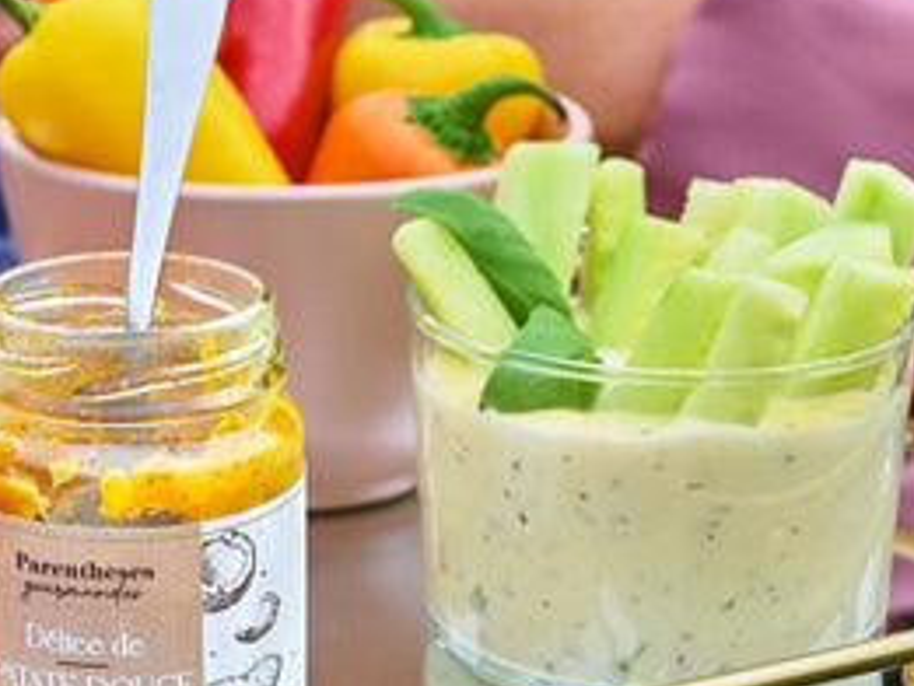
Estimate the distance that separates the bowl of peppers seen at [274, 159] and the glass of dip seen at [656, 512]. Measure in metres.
0.148 m.
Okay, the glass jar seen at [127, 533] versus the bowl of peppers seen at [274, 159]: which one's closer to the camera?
The glass jar.
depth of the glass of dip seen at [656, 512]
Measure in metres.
0.656 m.
